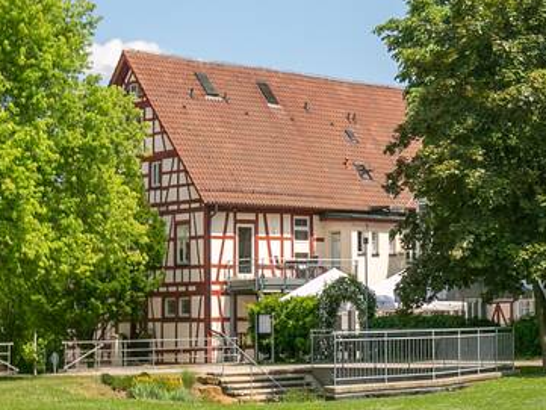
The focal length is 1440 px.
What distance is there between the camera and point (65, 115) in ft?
127

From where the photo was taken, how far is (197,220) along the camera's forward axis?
53290 mm

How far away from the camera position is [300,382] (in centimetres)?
3813

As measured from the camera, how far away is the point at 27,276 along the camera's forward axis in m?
39.4

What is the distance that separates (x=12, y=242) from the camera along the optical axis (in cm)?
3587

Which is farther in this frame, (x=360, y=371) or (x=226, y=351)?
(x=226, y=351)

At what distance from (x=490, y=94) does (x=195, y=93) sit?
22917mm

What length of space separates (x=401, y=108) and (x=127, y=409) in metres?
40.6

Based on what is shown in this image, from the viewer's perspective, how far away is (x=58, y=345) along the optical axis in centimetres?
5136

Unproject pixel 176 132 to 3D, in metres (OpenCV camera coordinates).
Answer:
(-3.64, -2.73, 54.15)

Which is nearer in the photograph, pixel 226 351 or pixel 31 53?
pixel 31 53

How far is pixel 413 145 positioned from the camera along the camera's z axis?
6591 cm

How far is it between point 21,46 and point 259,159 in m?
19.1

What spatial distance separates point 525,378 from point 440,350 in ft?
8.47

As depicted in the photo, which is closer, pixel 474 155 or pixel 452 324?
pixel 474 155

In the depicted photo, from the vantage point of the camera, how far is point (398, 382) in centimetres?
3427

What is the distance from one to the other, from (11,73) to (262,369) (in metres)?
10.4

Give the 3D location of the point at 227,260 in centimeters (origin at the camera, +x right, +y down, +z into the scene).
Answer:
(-168, 206, 5328)

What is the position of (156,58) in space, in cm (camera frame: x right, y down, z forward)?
(-457, -575, 5640)

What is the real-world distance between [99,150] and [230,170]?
621 inches

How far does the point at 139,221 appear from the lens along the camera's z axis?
49.2 metres
